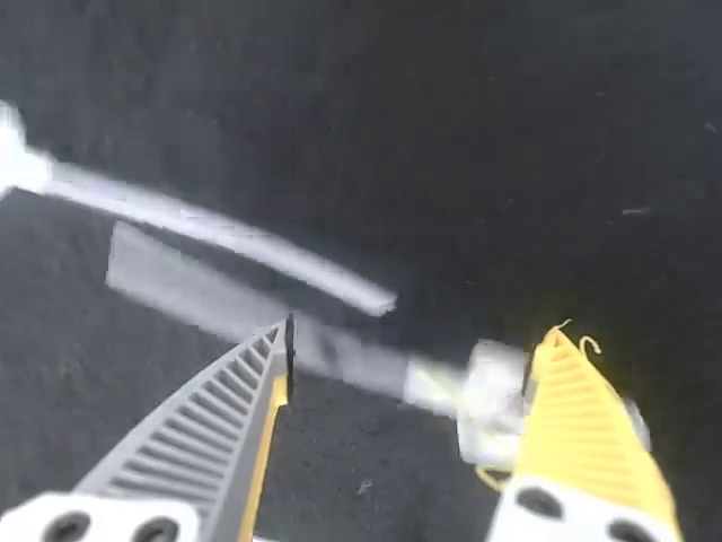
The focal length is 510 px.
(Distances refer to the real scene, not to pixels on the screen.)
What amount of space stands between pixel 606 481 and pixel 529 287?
0.203 ft

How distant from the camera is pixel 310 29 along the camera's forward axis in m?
0.134

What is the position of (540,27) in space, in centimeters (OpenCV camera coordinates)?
(4.8, -5.8, 12.7)

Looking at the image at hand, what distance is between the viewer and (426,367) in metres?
0.142

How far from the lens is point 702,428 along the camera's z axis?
13.6 centimetres

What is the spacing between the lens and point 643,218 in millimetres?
130

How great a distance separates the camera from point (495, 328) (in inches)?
5.44

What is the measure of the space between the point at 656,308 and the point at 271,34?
12.3 centimetres

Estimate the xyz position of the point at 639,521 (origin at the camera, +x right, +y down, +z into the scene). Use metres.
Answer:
(0.040, 0.036, 0.071)

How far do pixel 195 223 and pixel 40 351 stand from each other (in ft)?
0.205

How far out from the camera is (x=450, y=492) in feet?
0.479

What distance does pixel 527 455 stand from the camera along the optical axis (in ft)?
0.288

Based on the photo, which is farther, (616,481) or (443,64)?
(443,64)

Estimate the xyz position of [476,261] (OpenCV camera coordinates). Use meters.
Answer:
(0.034, -0.001, 0.136)

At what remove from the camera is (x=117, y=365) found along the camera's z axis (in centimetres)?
15.2

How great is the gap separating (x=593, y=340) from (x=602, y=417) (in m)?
0.044

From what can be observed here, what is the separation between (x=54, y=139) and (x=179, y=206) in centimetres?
4.0

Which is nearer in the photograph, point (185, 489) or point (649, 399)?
point (185, 489)

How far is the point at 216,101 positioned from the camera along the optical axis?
5.46 inches

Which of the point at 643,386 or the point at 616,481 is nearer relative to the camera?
the point at 616,481

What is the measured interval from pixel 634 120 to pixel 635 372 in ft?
0.213
